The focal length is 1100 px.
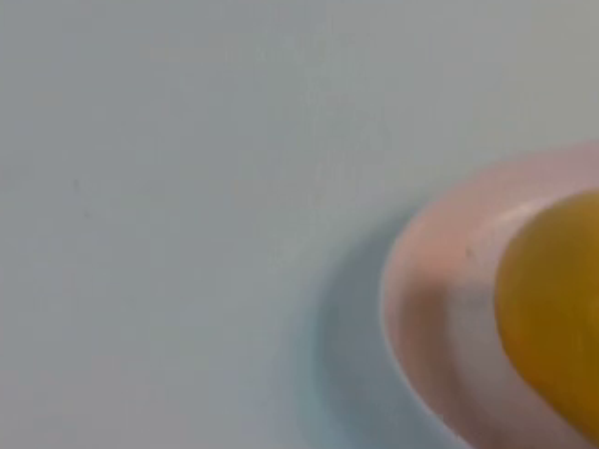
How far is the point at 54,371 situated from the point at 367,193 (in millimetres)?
132

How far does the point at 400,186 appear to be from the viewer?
1.319 ft

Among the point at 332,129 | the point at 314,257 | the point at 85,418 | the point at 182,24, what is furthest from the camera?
the point at 182,24

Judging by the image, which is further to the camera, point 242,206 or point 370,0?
point 370,0

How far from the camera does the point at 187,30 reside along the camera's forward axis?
52.3 cm

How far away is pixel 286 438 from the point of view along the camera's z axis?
301 mm

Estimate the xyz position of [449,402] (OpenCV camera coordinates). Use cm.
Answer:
(4.2, 5.0, 30.6)

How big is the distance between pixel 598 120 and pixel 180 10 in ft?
0.703

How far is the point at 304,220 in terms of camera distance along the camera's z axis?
387 mm

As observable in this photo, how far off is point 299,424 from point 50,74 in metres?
0.251

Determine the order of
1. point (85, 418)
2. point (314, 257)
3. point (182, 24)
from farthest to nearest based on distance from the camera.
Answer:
point (182, 24) > point (314, 257) > point (85, 418)

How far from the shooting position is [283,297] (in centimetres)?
35.2

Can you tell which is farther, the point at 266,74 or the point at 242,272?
the point at 266,74

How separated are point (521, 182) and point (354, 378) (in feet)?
0.326

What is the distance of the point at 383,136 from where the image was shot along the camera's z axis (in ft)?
1.416

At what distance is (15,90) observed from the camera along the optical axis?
1.587 ft

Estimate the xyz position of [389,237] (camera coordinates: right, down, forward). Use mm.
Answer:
(31, 4, 376)

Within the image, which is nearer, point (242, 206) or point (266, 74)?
point (242, 206)

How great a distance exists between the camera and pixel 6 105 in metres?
0.473

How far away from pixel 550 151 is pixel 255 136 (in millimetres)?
120

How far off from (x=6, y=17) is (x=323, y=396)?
313 millimetres

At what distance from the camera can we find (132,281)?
0.364 metres

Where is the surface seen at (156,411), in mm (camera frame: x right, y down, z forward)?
(-41, 53, 313)
